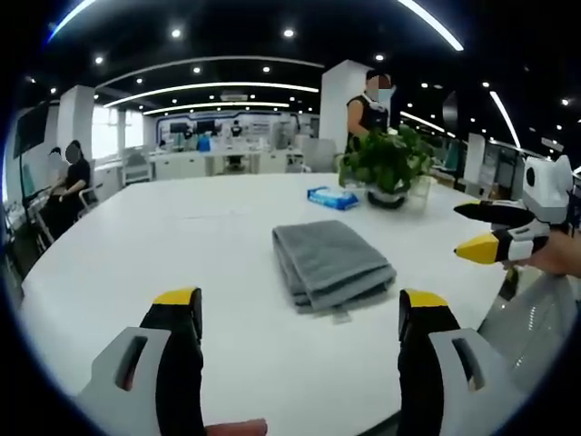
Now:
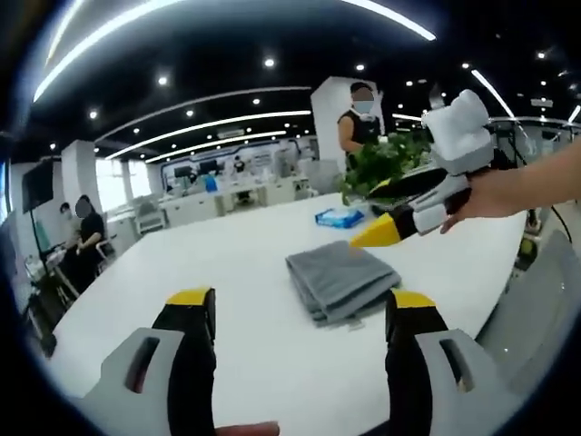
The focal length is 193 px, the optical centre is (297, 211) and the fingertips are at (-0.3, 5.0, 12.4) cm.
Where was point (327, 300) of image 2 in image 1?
[314, 283]
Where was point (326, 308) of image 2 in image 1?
[312, 292]
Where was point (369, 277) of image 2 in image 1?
[363, 266]
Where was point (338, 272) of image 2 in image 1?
[328, 255]
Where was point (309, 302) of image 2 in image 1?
[293, 282]
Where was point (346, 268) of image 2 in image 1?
[337, 251]
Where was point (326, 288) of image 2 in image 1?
[314, 270]
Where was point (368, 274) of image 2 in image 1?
[362, 263]
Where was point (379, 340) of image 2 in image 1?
[372, 336]
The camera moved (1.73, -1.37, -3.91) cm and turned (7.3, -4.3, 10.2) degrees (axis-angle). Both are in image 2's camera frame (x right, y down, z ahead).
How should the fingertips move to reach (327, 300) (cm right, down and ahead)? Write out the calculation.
Match in image 1: (314, 283)
Lens distortion: small
With the camera's turn undone = (314, 283) rotated by (-7.3, 4.3, -10.2) degrees = (346, 308)
Shift in x = 346 - 327 = 19 px
Pixels from centre = 346 - 297 = 49 px
Depth = (focal length × move right - pixels from centre × move ahead) / shift = (193 × 1.73 - 49 × (-3.91)) / 19 = (333.89 - (-191.59)) / 19 = 525.48 / 19 = 27.7 cm
Right of the camera ≈ 4.6 cm
Down from the camera ≈ 13.9 cm
Offset = (right, down, depth) - fingertips = (4.6, 13.9, 27.7) - (-0.3, 5.0, 12.4) = (4.9, 8.9, 15.3) cm
Between the fingers? no
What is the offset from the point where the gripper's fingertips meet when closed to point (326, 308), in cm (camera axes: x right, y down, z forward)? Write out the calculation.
Match in image 1: (312, 292)
Lens distortion: small
With the camera's turn undone = (312, 292) rotated by (-7.3, 4.3, -10.2) degrees = (346, 318)
Shift in x = 346 - 326 = 20 px
Pixels from centre = 346 - 297 = 49 px
Depth = (focal length × move right - pixels from centre × move ahead) / shift = (193 × 1.73 - 49 × (-3.91)) / 20 = (333.89 - (-191.59)) / 20 = 525.48 / 20 = 26.3 cm
Right of the camera ≈ 4.3 cm
Down from the camera ≈ 14.6 cm
Offset = (right, down, depth) - fingertips = (4.3, 14.6, 26.3) - (-0.3, 5.0, 12.4) = (4.6, 9.6, 13.9) cm
Between the fingers? no
